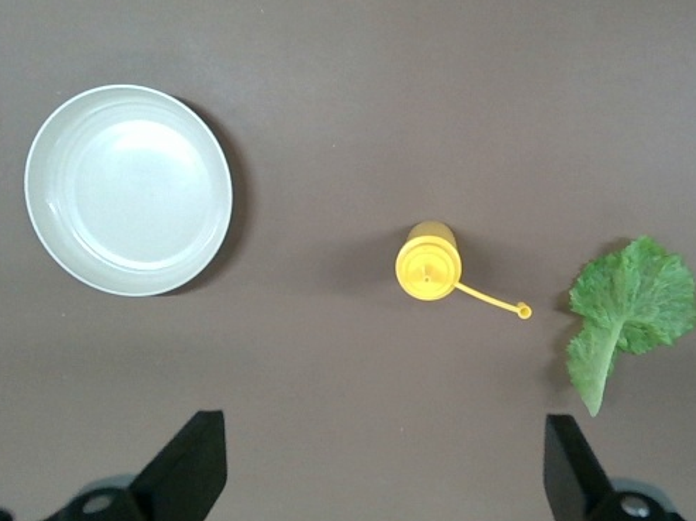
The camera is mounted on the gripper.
### Putting the green lettuce leaf and the yellow squeeze bottle seen at <428, 261> in a lunchbox without changing their sideways order in the image, on which side does the green lettuce leaf end up: right or left?
Right.

### Seen from the wrist camera, if a straight sideways move brings the gripper against the green lettuce leaf, which side of the green lettuce leaf, left or right, stays untouched?
Right.

